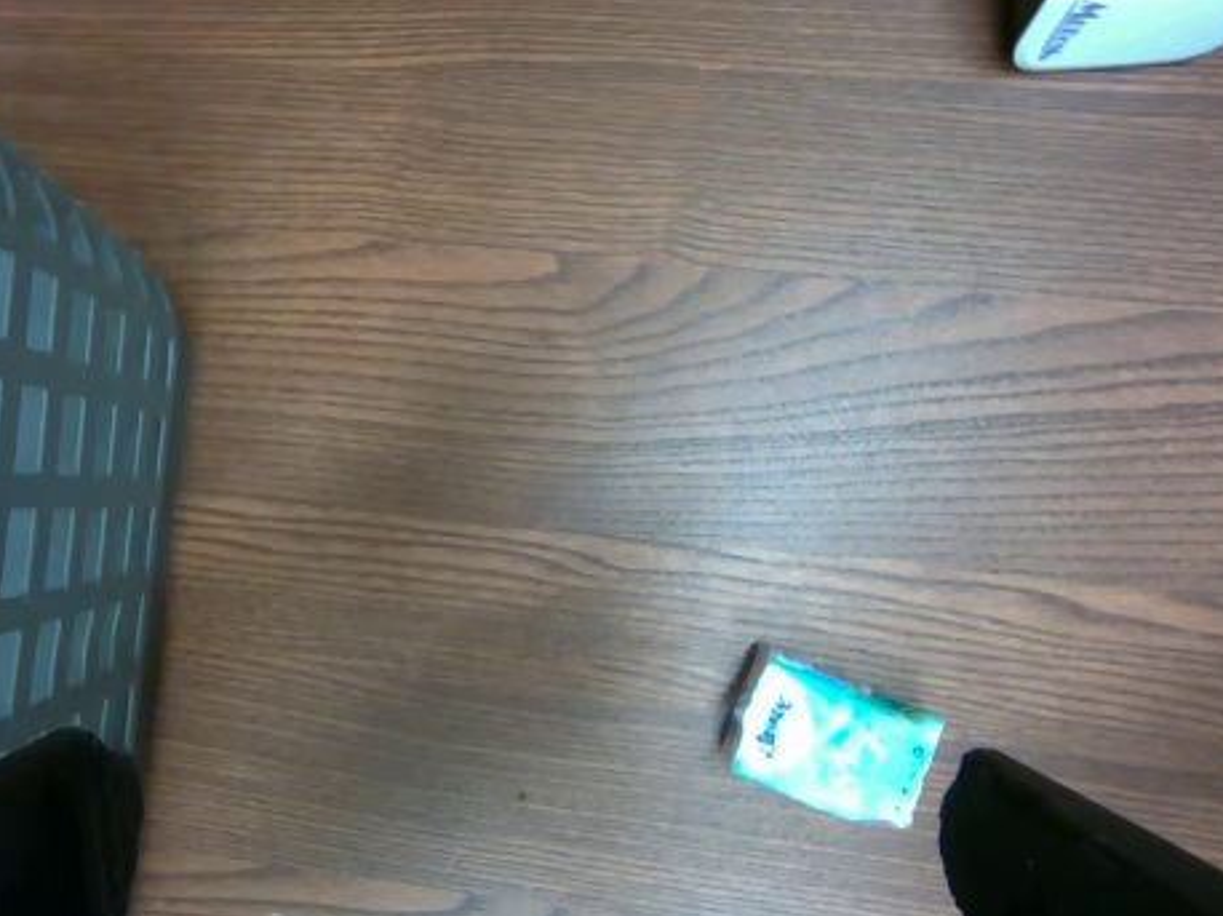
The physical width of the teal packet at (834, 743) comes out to 4.9 cm.
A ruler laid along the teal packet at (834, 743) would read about 7.7 cm.
